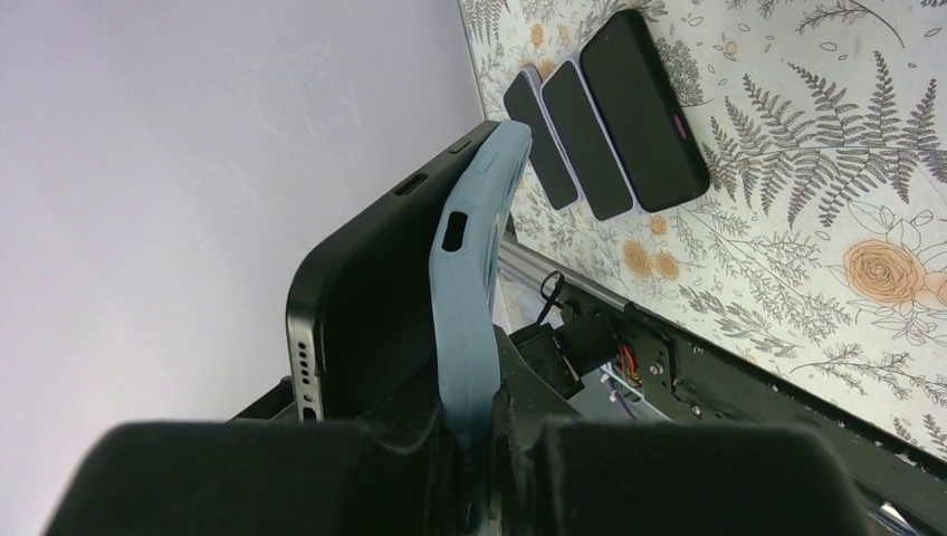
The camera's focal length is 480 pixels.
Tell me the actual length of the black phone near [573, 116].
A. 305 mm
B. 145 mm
B.
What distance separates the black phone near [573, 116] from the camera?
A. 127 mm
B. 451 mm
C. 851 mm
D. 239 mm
B.
